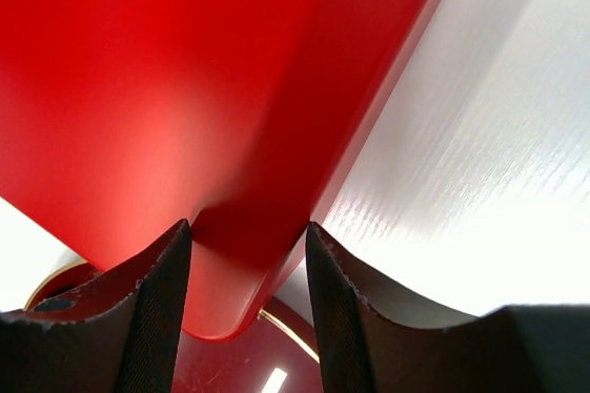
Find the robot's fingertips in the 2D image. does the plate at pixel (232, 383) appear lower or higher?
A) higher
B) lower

B

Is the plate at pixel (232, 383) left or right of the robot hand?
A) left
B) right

A

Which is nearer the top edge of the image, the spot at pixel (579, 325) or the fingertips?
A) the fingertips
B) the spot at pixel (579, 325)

A

